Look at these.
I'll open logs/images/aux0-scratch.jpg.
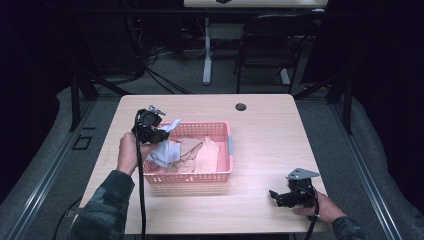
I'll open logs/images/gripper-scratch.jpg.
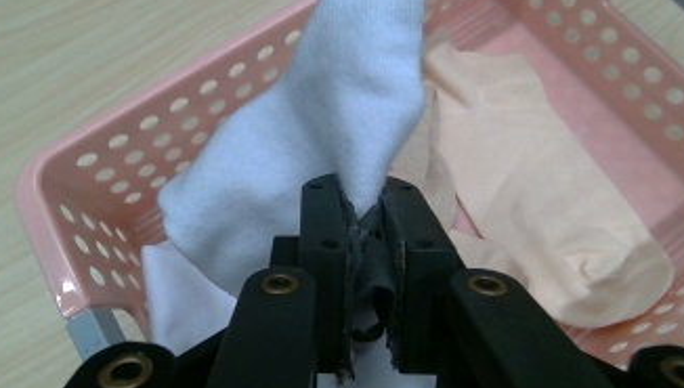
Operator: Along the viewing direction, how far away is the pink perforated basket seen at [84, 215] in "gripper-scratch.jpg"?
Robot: ~7.7 in
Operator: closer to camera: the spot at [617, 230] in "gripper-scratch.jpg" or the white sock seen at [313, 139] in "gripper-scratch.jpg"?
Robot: the white sock seen at [313, 139] in "gripper-scratch.jpg"
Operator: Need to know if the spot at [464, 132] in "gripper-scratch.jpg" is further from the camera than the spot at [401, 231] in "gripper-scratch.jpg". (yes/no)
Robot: yes
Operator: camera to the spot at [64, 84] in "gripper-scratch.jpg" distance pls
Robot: ~10.9 in
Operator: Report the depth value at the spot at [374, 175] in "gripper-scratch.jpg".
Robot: ~4.2 in
